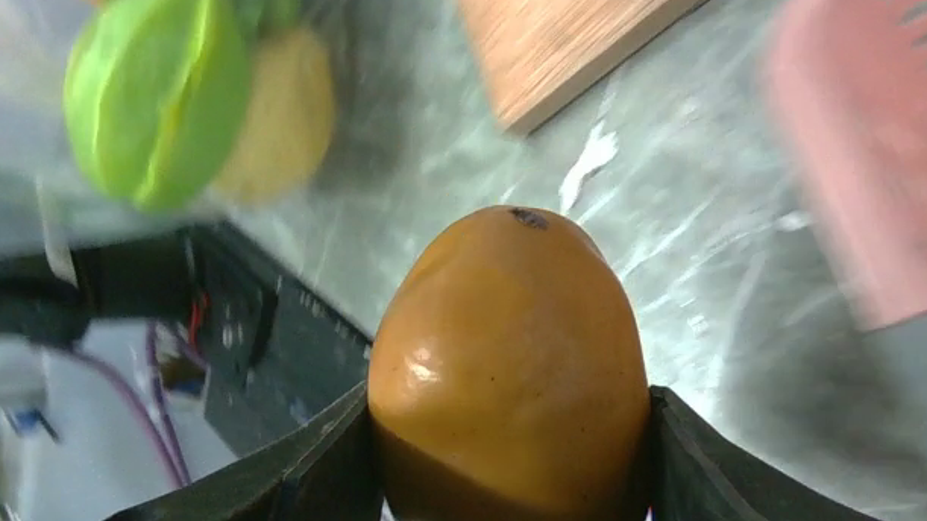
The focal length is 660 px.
1. How wide does the green fruit seen at column 161, row 66 measure, in meters? Use a full sentence.
A gripper closing on the green fruit seen at column 161, row 66 needs an opening of about 0.088 meters.
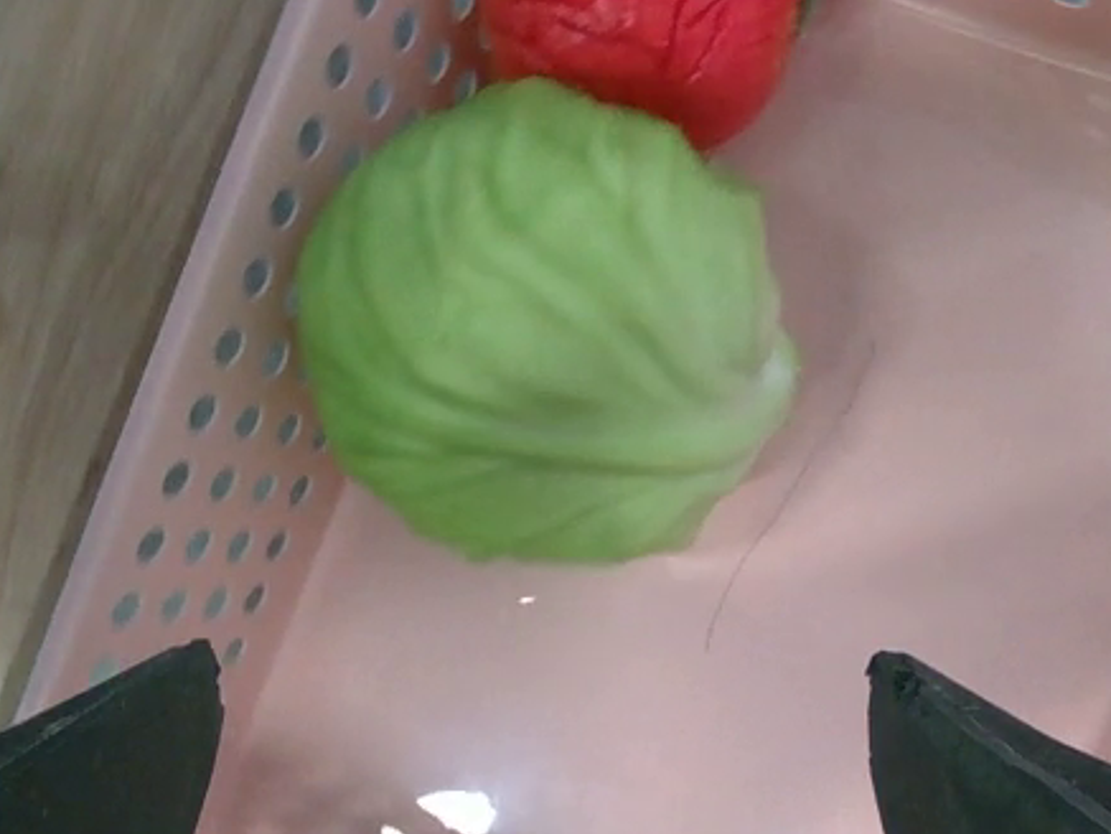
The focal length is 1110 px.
2. How wide does the cabbage seen at column 545, row 344 measure, in meters? Use a full sentence.
A gripper closing on the cabbage seen at column 545, row 344 needs an opening of about 0.091 meters.
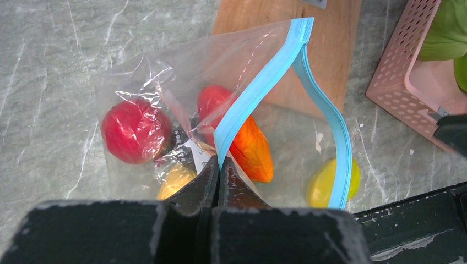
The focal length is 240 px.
3. How wide does the red fruit seen at column 136, row 126 measure, in meters? Use a full sentence.
A gripper closing on the red fruit seen at column 136, row 126 needs an opening of about 0.070 meters.
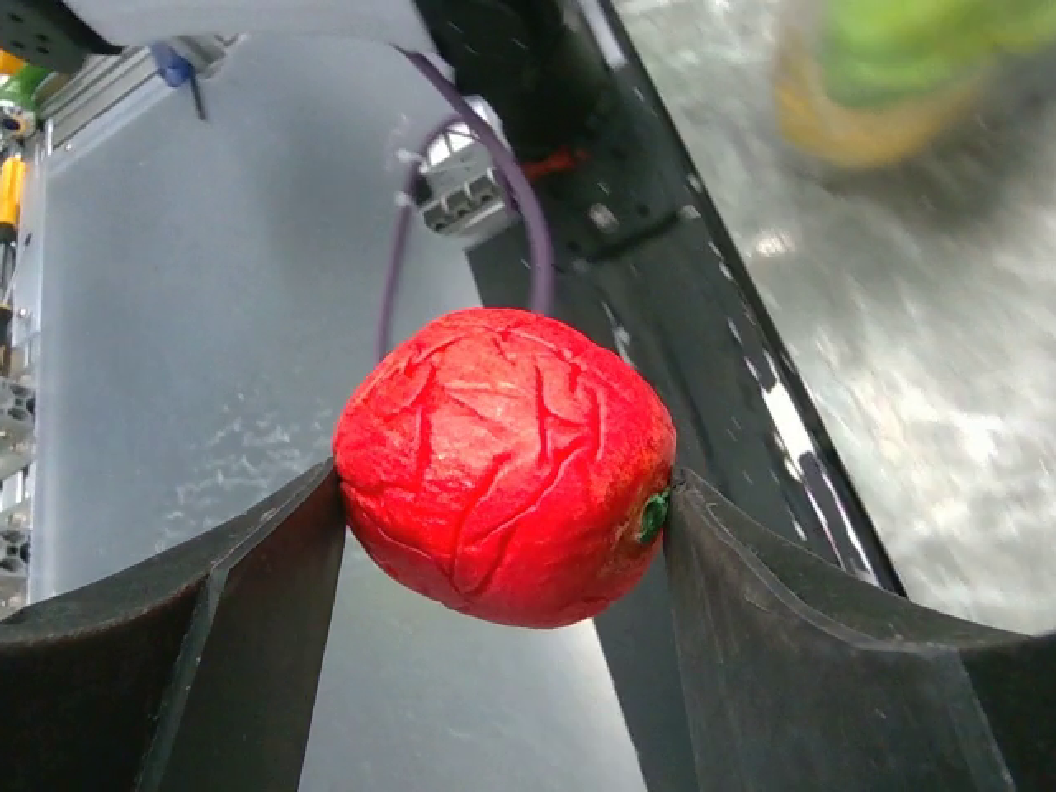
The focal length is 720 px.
4. How wide does the red wrinkled fruit seen at column 505, row 433 measure, in meters? Use a full sentence.
A gripper closing on the red wrinkled fruit seen at column 505, row 433 needs an opening of about 0.064 meters.
